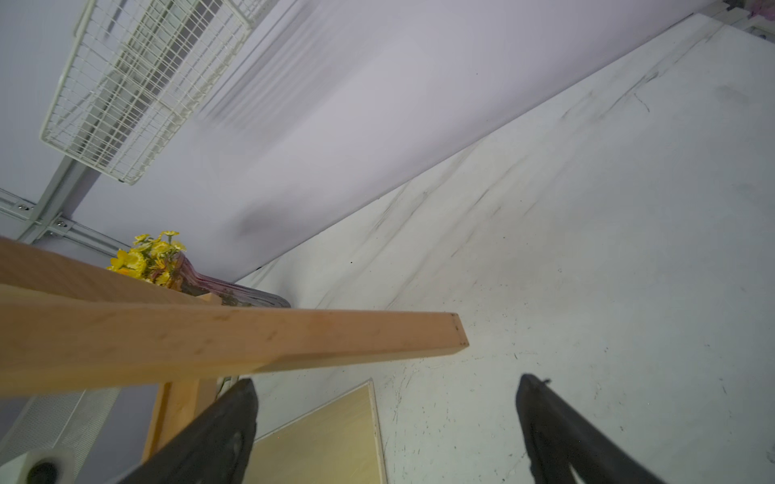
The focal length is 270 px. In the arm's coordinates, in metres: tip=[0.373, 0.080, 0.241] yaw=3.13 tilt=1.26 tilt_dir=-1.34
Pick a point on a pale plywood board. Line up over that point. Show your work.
Pale plywood board: at (327, 447)
Going straight down, the gripper lands at: (539, 452)
Error right in the image ≈ -0.250 m
Error up in the image ≈ 0.013 m
Image right, in the arm's axes = (cos(yaw), sin(yaw)) = (cos(3.13), sin(3.13)) = (-1.000, 0.012)
Image up, in the arm's axes = (-sin(yaw), cos(yaw)) = (-0.012, -1.000)
Move = error right * image right + error up * image up = -0.250 * (-1.000, 0.012) + 0.013 * (-0.012, -1.000) = (0.250, -0.016) m
New position = tip + move = (0.373, 0.080) + (0.250, -0.016) = (0.623, 0.064) m
Distance to move = sqrt(0.250^2 + (-0.016)^2) = 0.251 m
Lined up to begin with (within 0.02 m)? 0.251 >= 0.02, so no
